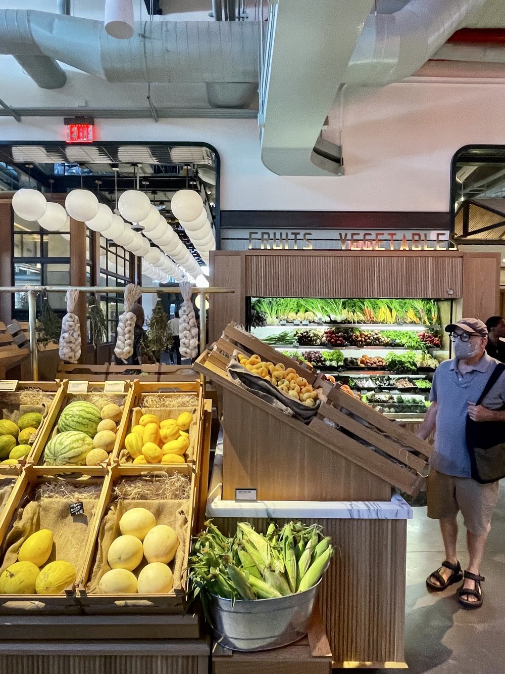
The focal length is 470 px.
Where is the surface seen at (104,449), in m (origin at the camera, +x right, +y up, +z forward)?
(-0.80, -0.61, 2.55)

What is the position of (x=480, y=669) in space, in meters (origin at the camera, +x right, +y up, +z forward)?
(1.17, -1.71, 2.44)

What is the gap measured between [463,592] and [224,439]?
1934 mm

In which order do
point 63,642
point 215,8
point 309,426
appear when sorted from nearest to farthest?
point 63,642, point 309,426, point 215,8

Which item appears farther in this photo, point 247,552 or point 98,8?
point 98,8

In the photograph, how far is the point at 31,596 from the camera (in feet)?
6.17

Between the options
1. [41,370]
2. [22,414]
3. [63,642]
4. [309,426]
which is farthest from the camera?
[41,370]

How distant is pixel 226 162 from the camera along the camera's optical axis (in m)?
5.65

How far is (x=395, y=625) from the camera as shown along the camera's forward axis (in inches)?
92.5

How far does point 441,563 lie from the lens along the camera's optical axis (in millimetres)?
3494

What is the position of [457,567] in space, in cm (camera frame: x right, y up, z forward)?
(139, -156, 322)

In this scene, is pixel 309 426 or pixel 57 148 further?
pixel 57 148

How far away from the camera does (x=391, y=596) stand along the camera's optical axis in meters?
2.35

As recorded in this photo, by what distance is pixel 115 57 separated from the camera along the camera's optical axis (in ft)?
13.8

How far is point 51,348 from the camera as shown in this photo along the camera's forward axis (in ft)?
15.1

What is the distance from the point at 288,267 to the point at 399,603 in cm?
353

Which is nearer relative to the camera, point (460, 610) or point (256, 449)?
point (256, 449)

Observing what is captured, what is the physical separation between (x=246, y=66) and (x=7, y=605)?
4.29 metres

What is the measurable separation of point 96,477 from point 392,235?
4322 millimetres

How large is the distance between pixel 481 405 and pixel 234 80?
361 centimetres

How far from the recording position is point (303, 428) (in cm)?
236

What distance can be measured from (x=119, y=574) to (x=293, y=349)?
3.88 metres

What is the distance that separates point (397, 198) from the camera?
5641 millimetres
